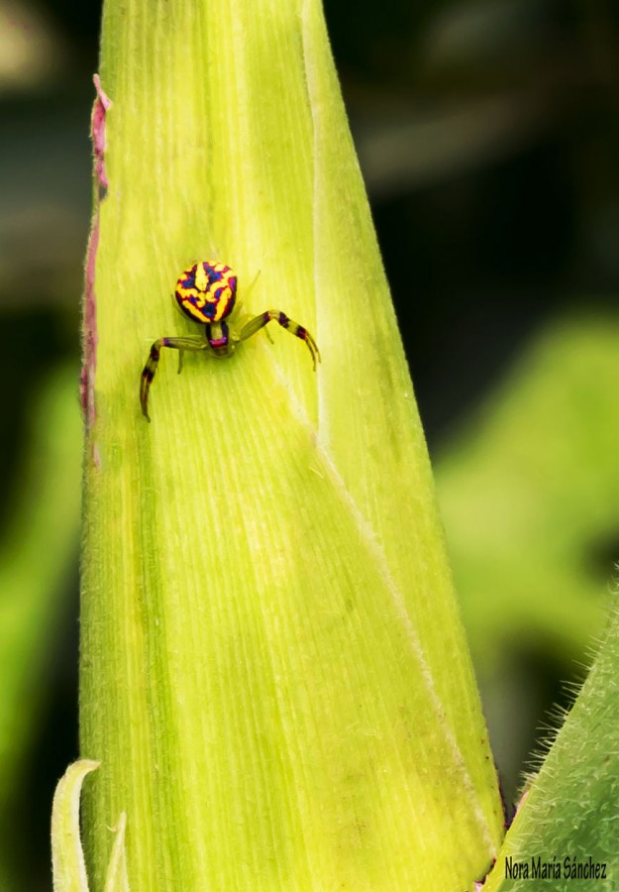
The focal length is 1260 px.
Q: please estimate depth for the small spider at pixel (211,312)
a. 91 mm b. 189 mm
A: a. 91 mm
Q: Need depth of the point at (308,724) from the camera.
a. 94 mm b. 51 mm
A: a. 94 mm
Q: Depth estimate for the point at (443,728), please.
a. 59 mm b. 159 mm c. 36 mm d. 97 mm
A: d. 97 mm
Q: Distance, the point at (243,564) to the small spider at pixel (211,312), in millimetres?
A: 19 mm
